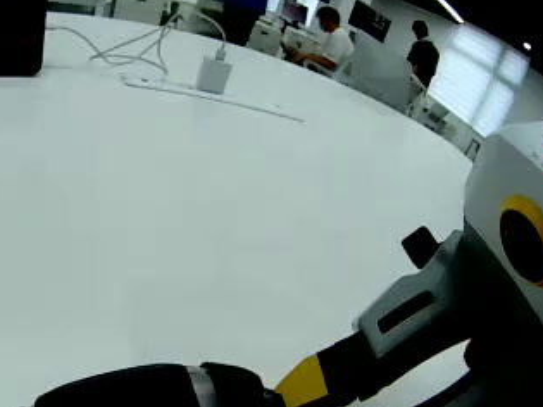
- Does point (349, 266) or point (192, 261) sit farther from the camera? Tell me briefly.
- The farther one is point (349, 266).
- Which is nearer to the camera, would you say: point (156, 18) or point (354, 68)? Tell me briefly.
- It looks like point (354, 68) is nearer.
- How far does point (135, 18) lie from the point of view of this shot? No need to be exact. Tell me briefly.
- 9 feet from the camera.
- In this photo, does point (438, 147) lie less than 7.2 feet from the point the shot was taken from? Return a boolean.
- True
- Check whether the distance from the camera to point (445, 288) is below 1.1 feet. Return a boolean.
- True
